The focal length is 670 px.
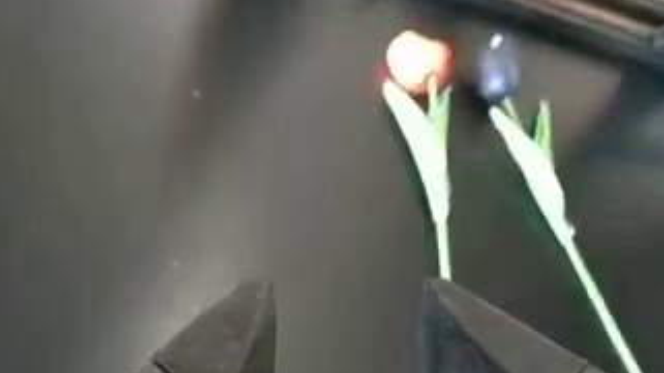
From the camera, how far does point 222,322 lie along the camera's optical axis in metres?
0.084

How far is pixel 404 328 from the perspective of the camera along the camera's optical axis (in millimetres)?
385

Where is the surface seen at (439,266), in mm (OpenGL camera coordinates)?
(65, -49, -414)

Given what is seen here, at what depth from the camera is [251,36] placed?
45.1 cm

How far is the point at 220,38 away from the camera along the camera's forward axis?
0.441 metres

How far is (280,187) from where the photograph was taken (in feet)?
1.315

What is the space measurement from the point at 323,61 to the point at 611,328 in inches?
10.11

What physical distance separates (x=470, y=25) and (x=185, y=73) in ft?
0.785

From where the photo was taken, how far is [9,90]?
1.214 ft

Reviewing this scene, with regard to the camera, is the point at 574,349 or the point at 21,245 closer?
the point at 21,245

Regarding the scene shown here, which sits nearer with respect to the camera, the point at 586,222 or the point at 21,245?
the point at 21,245

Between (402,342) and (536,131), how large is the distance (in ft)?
0.654

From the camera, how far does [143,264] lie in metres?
0.349

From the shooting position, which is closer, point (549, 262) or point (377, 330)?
point (377, 330)

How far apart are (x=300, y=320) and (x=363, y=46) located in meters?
0.213

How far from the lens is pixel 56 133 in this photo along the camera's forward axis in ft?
1.205

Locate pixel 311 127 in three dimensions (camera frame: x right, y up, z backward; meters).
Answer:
(-0.014, 0.038, -0.431)

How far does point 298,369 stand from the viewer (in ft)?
1.152

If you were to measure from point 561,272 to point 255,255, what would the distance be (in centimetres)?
20.6

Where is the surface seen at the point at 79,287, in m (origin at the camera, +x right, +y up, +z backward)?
(-0.128, -0.051, -0.331)

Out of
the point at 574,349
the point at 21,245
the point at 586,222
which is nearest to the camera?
the point at 21,245

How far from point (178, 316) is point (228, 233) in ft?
0.185

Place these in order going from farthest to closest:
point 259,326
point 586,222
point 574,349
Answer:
point 586,222, point 574,349, point 259,326
